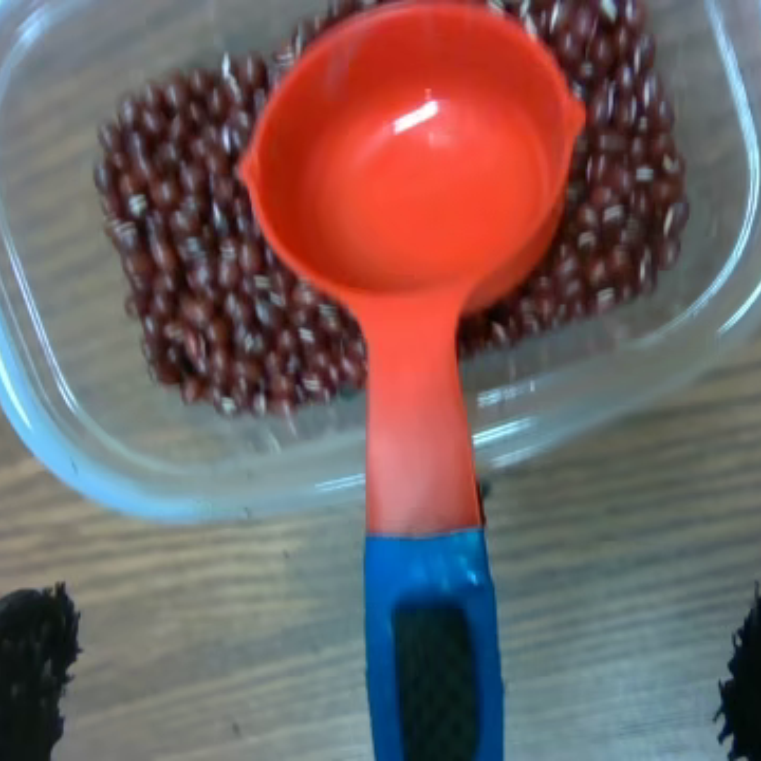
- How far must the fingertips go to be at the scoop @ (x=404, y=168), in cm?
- Around 10 centimetres to the scoop @ (x=404, y=168).
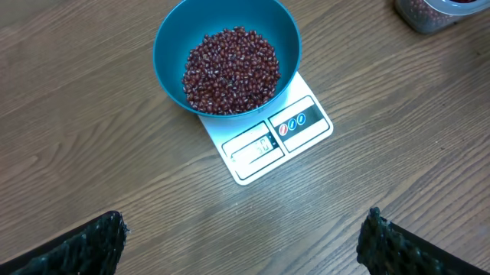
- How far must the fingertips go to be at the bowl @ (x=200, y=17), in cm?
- Around 30 centimetres to the bowl @ (x=200, y=17).
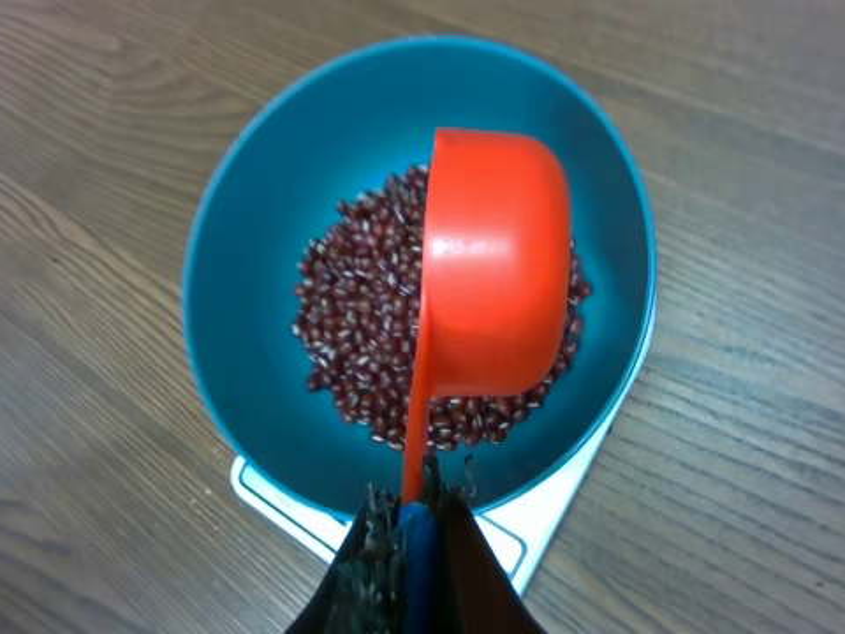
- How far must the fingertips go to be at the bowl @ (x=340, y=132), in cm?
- Around 18 centimetres to the bowl @ (x=340, y=132).
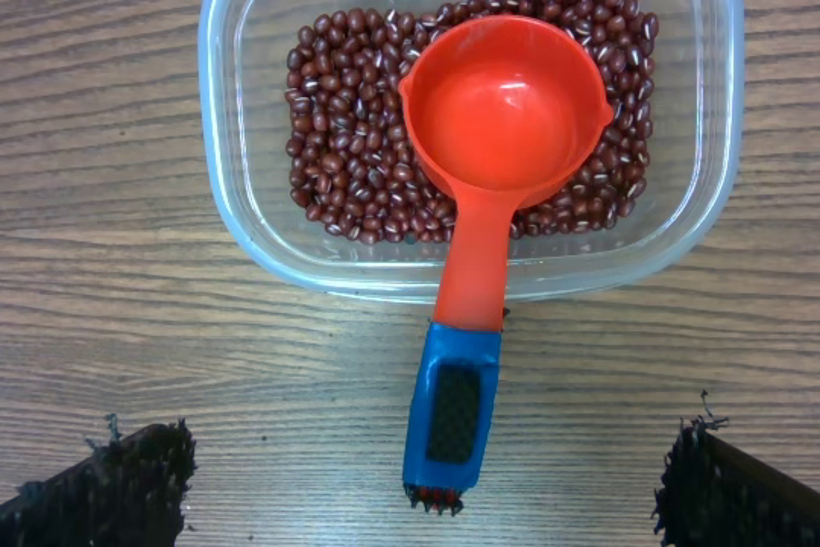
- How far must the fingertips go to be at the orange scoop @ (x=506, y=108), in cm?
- Around 13 centimetres to the orange scoop @ (x=506, y=108).
